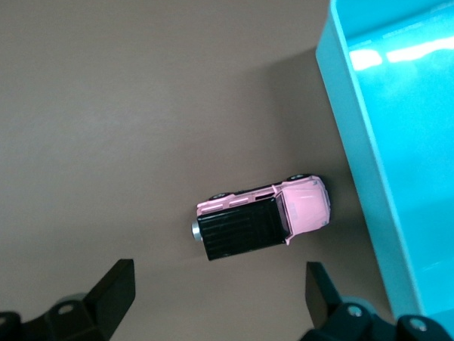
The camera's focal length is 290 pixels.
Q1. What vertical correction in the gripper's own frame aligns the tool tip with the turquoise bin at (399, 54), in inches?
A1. up by 5.9 inches

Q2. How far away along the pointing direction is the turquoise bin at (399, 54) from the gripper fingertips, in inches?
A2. 5.3 inches

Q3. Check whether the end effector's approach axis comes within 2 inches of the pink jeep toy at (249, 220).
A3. yes

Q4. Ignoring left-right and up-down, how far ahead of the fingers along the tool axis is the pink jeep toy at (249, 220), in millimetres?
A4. 99 millimetres

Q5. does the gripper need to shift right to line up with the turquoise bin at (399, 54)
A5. yes

